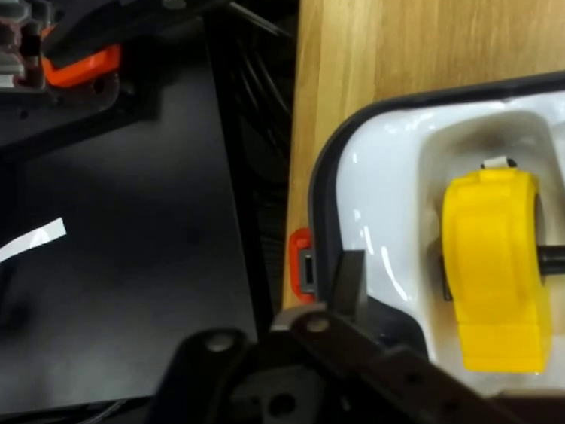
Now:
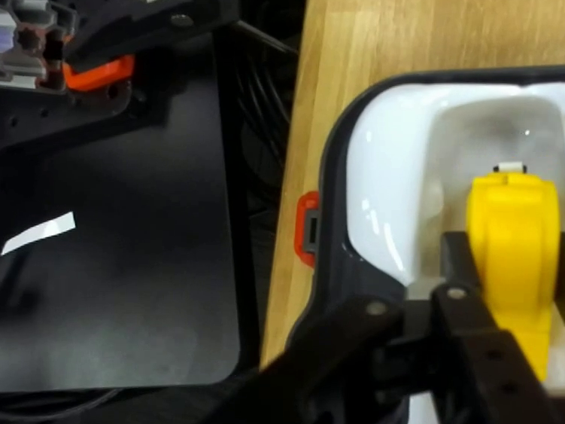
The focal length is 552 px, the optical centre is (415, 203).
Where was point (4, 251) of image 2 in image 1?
out of view
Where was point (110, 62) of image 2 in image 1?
[94, 54]
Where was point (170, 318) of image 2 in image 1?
[179, 320]
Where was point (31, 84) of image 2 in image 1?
[9, 83]
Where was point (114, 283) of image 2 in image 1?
[114, 289]
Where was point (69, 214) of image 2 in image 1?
[58, 220]
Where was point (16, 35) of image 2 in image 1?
out of view
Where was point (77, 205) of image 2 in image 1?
[66, 211]
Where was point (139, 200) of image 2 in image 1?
[135, 200]
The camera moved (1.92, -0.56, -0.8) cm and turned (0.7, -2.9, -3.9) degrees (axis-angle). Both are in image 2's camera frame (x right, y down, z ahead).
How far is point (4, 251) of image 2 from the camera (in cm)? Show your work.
Same point in image 1: out of view, so can't triangulate
Depth by eye: about 31.1 cm
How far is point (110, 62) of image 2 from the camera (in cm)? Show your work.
Same point in image 1: (94, 54)
Lens distortion: small
Without the rotation = (94, 54) rotated by (-0.7, 2.9, 3.9) degrees = (142, 45)
Shift in x = 142 - 110 = 32 px
Pixels from centre = 142 - 415 = -273 px
Depth = (focal length * move right - pixels from centre * move ahead) / shift = (552 * 1.92 - (-273) * (-0.8)) / 32 = (1059.84 - 218.4) / 32 = 841.44 / 32 = 26.3 cm
